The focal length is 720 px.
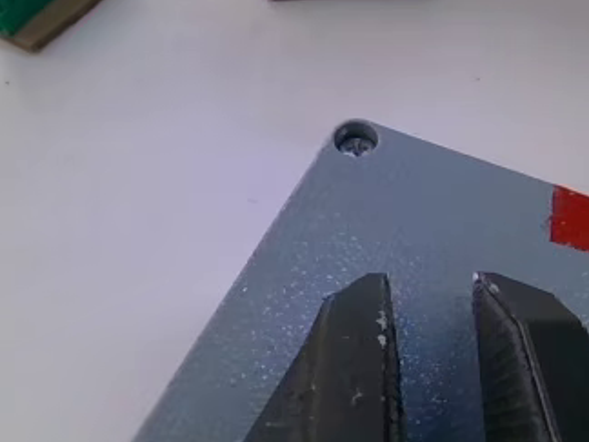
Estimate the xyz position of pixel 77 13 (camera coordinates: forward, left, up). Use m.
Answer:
(0.227, 0.066, 0.063)

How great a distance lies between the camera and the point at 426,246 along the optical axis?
0.109m

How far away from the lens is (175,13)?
0.756 ft

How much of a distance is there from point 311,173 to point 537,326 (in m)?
0.050

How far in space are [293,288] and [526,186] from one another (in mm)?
42

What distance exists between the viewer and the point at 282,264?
0.358 feet

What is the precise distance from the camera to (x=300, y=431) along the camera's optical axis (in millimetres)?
69

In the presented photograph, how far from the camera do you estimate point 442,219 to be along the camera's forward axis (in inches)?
4.41

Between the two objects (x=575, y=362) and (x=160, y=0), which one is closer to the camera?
(x=575, y=362)

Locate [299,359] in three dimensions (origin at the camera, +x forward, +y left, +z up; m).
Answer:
(0.083, -0.001, -0.016)

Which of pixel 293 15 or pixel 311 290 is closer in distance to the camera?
pixel 311 290

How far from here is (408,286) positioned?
0.342 ft

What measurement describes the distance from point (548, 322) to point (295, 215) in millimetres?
46

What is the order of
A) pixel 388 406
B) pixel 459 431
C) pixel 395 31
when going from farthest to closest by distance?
pixel 395 31 > pixel 459 431 > pixel 388 406

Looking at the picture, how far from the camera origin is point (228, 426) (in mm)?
96

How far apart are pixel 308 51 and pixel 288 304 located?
127 millimetres

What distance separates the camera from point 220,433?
0.095 meters
